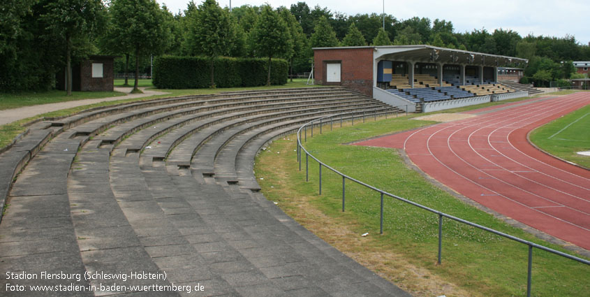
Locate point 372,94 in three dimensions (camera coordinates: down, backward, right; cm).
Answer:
(-542, -4872, 781)

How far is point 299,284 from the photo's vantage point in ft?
20.3

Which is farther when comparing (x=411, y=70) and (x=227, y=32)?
(x=411, y=70)

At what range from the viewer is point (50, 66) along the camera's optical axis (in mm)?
29609

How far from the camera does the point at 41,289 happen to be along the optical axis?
5.05 metres

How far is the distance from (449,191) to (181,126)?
40.7 ft

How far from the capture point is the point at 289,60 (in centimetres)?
7244

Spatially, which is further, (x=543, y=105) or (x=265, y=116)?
(x=543, y=105)

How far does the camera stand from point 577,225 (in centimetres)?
1245

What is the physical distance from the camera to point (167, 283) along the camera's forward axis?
554 centimetres

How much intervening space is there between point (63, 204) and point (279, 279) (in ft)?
13.6

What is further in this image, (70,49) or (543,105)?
(543,105)

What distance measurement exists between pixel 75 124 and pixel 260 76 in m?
31.0

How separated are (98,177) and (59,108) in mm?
12061

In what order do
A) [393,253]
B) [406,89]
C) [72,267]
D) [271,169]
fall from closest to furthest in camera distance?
[72,267]
[393,253]
[271,169]
[406,89]

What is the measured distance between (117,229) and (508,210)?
1079cm

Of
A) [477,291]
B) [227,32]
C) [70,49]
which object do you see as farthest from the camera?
[227,32]

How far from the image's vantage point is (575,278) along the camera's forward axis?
27.7ft

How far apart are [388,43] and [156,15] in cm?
5109

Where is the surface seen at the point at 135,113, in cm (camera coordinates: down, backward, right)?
(-157, -2180, -718)

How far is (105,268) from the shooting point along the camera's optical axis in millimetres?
5797

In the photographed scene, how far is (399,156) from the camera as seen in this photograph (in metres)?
22.4

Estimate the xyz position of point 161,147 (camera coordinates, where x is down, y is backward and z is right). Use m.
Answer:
(-0.02, -16.77, -4.63)
